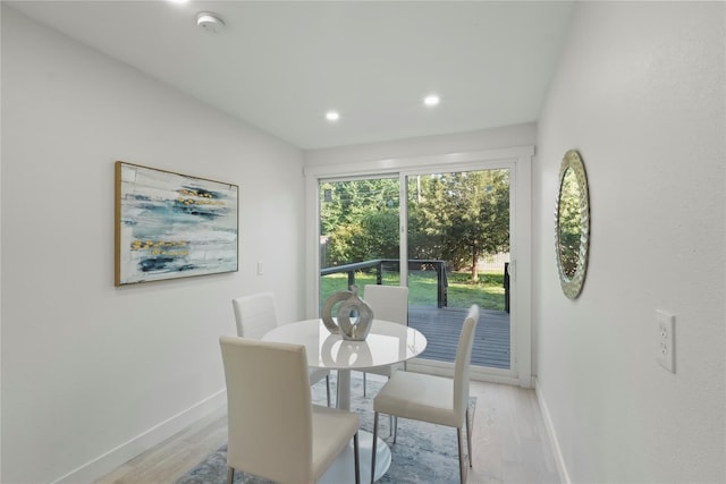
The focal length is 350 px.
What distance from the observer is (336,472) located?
2080 millimetres

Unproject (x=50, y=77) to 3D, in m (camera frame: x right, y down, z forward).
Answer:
(-1.60, -0.84, 1.82)

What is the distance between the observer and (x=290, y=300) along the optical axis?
392cm

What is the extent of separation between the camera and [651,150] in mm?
905

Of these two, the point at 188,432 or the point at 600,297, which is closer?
the point at 600,297

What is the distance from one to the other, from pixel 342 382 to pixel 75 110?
221 centimetres

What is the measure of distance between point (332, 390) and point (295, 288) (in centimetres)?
124

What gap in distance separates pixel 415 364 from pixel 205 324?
208cm

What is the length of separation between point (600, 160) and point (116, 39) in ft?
7.99

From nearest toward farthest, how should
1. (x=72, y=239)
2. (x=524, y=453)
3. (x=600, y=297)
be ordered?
1. (x=600, y=297)
2. (x=72, y=239)
3. (x=524, y=453)

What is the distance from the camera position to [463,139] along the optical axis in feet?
11.5

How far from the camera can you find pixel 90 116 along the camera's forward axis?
2002 mm

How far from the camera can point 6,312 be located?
5.41ft

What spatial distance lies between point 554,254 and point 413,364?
196 cm

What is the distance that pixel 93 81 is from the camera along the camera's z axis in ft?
6.62

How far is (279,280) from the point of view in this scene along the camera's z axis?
3.72 m

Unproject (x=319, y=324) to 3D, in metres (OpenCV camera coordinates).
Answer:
(-0.32, 0.61, 2.60)

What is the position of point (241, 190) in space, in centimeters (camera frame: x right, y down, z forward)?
(-108, -45, 314)

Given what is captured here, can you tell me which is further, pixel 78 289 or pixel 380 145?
pixel 380 145

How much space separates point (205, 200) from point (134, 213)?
0.59 m

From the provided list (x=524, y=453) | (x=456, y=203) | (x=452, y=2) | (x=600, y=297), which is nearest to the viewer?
(x=600, y=297)

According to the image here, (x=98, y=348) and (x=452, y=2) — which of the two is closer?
(x=452, y=2)

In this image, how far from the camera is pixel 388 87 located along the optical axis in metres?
2.51
